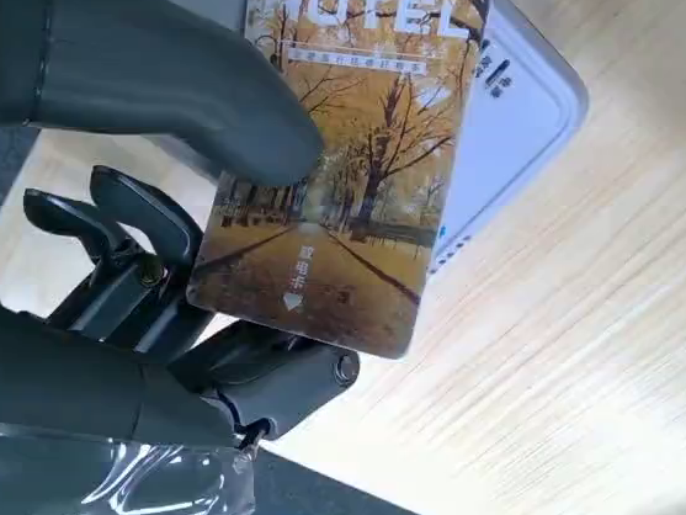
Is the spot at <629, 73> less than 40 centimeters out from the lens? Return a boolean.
True
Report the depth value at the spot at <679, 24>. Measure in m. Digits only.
0.177
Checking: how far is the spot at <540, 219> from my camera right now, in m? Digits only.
0.212
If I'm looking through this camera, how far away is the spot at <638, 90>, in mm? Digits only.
188
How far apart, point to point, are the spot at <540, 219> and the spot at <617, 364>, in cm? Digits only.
9.6
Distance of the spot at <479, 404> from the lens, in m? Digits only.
0.266
